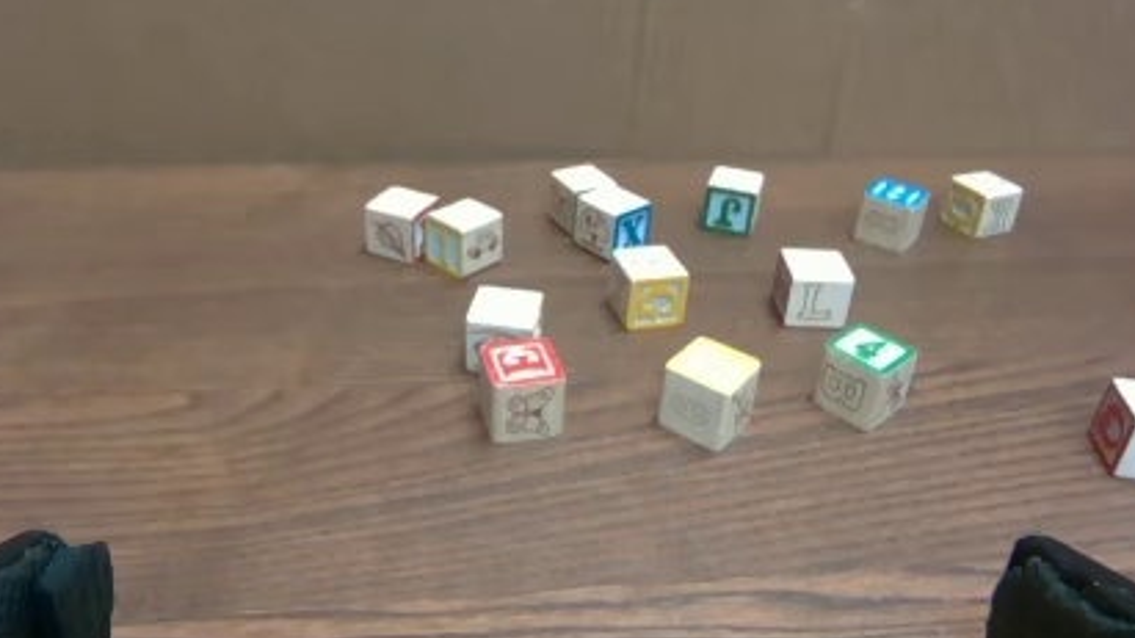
To reach the white cube located at (816,277), does the pale cube located at (396,211) need to go left or right, judging by the image?
Answer: right
Would a person carrying the red-faced cube located at (526,374) over to the white cube located at (816,277) have to move it toward the right or the left side of the photo?
Answer: right
Is the white cube located at (816,277) narrow enough to fit between gripper fingers opened all the way to 1.5 centimeters?
Answer: no
At a 6.6 centimeters opening, is the red-faced cube located at (526,374) too wide for the gripper fingers?
Answer: no
Compared to the red-faced cube located at (526,374), is the white cube located at (816,277) down or up on screen?
Answer: up
